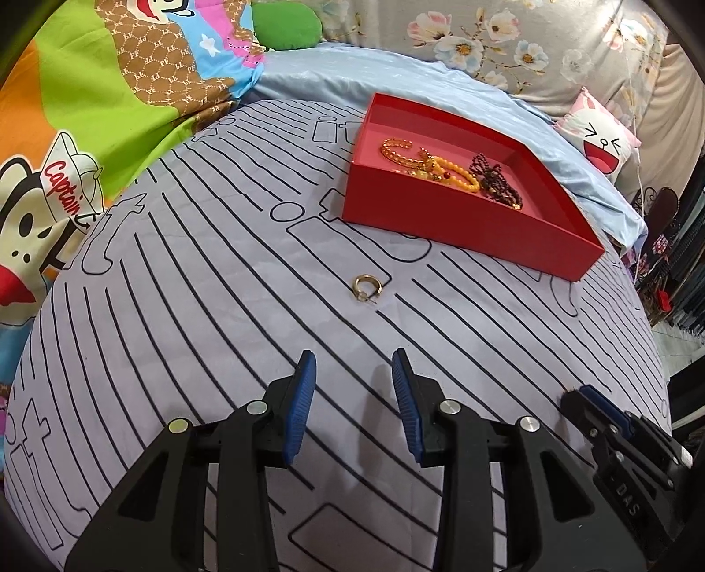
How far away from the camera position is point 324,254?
0.568 ft

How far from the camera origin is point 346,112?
36.0 cm

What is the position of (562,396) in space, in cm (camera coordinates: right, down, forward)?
(14.6, 7.7, 13.6)

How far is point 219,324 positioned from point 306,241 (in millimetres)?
79

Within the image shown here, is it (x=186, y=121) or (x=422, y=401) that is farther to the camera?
(x=186, y=121)

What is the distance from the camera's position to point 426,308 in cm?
16.2

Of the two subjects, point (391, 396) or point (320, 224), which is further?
point (320, 224)

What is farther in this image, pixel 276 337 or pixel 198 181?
pixel 198 181

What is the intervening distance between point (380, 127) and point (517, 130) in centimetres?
37.8

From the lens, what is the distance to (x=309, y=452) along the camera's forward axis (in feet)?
0.341

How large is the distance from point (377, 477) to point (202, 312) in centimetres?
12.5

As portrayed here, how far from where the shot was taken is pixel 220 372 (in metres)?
0.119

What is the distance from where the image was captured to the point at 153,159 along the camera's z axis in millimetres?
237

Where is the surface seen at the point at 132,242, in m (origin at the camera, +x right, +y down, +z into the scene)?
(-0.165, -0.033, 0.152)

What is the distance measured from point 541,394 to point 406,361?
0.367 ft

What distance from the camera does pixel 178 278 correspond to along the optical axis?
0.472ft

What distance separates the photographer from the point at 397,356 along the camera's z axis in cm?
11.3

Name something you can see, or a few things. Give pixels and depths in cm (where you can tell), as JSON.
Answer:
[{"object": "gold beaded bangle", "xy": [399, 152]}, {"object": "dark bead strand", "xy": [498, 181]}, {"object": "red box", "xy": [463, 225], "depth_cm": 18.0}, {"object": "yellow bead bracelet", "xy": [458, 176]}]
